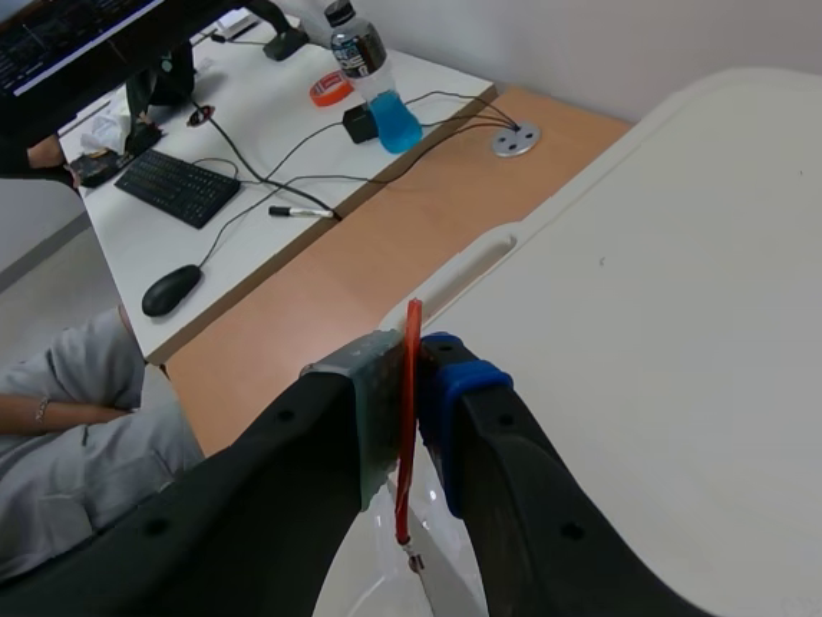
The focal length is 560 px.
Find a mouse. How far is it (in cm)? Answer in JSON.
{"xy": [172, 290], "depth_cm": 85.0}
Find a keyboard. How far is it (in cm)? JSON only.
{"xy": [178, 187], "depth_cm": 105.2}
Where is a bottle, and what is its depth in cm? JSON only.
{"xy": [375, 85], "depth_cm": 82.1}
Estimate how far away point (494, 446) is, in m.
0.08
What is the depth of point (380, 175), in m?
0.87
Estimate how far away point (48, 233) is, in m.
2.67
